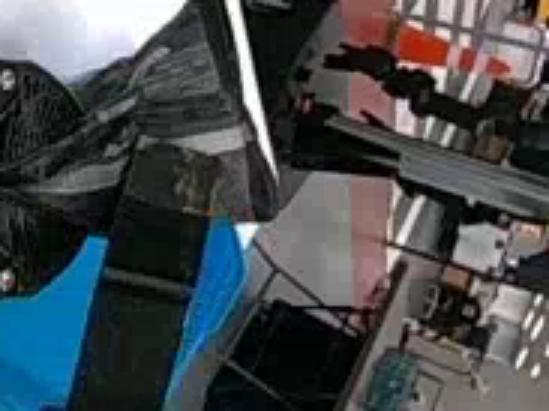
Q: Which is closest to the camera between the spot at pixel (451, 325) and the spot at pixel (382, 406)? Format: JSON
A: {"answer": "spot at pixel (382, 406)"}
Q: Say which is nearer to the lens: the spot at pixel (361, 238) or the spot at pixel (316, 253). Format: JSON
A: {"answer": "spot at pixel (316, 253)"}
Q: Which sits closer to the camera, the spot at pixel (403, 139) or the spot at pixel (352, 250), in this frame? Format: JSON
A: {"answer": "spot at pixel (403, 139)"}
